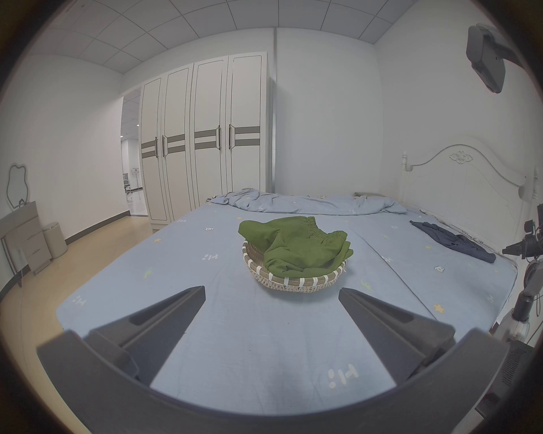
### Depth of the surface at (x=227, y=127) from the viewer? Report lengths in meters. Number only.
1.242

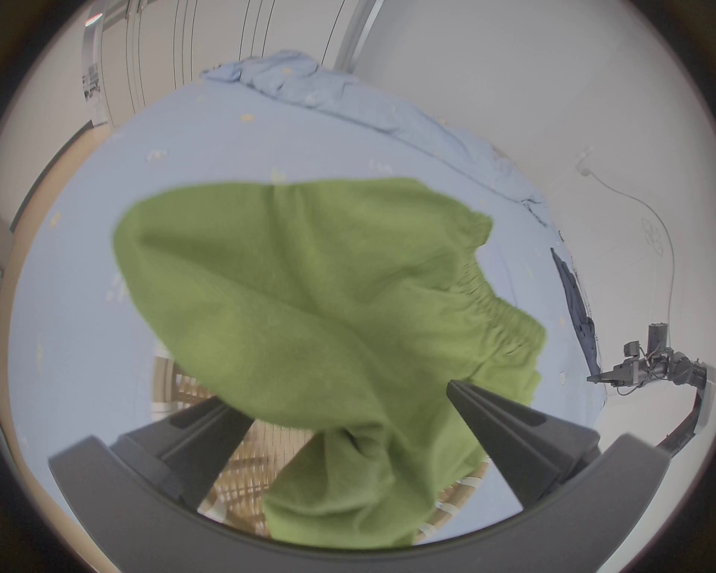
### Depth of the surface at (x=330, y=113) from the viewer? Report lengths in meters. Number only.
0.376

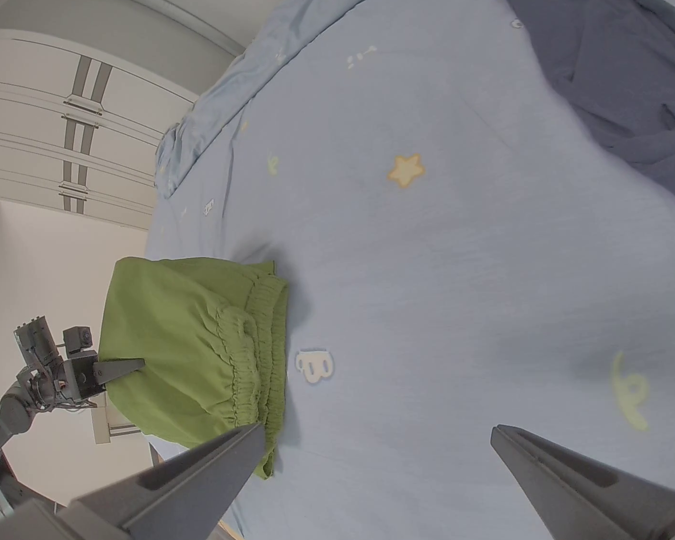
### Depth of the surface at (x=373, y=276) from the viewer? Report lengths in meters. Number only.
0.204

